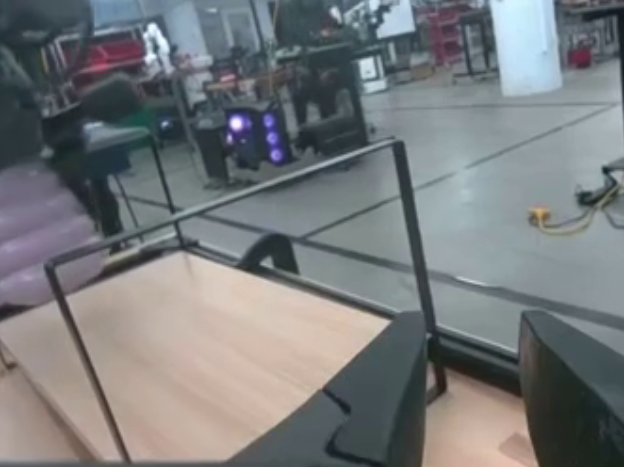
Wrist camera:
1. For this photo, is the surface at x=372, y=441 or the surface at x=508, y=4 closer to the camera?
the surface at x=372, y=441
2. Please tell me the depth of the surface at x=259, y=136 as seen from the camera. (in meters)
5.04 metres
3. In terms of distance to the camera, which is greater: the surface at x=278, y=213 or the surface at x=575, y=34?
the surface at x=575, y=34
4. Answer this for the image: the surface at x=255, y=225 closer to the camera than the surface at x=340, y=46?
yep
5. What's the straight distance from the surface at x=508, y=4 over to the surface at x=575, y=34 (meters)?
1.36 metres
